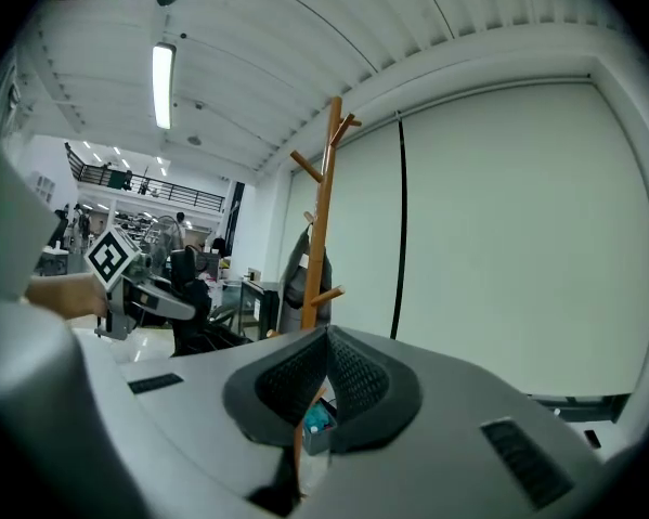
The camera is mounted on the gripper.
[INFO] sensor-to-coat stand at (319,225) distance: 0.34 metres
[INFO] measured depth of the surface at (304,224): 1.87 metres
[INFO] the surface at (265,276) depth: 2.14 metres
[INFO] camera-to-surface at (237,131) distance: 1.75 metres
